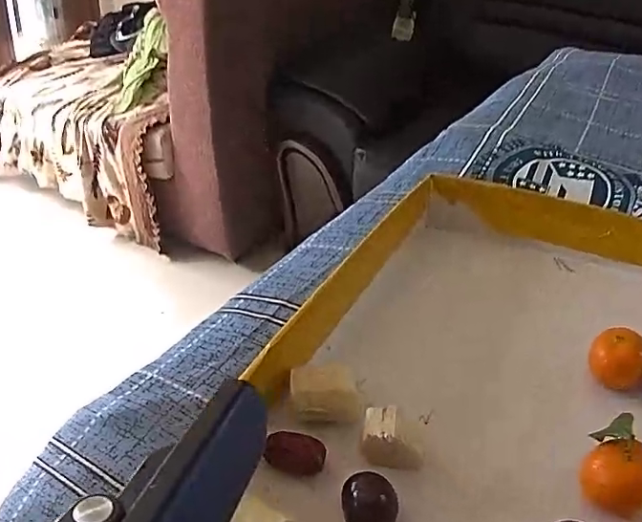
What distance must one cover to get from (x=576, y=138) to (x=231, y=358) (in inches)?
15.95

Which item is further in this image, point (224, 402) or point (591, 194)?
point (591, 194)

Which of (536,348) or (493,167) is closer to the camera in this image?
(536,348)

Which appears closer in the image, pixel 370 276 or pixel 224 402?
pixel 224 402

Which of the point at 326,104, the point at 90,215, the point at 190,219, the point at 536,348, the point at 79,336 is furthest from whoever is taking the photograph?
the point at 90,215

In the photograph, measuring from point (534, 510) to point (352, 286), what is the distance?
169 mm

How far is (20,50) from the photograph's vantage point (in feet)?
8.944

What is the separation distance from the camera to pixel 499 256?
1.302ft

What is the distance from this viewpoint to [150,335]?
4.943ft

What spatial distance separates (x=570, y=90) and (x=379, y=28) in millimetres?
1147

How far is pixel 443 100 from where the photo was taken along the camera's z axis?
1.550 m

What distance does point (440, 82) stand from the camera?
1.599 m

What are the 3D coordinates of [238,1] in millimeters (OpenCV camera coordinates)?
(-220, -593, 1280)

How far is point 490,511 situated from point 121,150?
5.241ft

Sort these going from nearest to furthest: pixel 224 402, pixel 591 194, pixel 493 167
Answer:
pixel 224 402 < pixel 591 194 < pixel 493 167

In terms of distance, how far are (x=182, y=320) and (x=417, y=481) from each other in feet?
4.412

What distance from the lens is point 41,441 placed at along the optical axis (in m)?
1.240

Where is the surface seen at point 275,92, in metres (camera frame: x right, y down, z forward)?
(-0.129, -0.428, 1.479)

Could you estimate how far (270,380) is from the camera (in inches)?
11.66

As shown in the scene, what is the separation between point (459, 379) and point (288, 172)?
1304 millimetres

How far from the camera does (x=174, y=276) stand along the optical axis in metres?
1.688

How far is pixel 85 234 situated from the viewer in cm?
190.6

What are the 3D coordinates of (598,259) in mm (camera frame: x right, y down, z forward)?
(193, 0, 379)
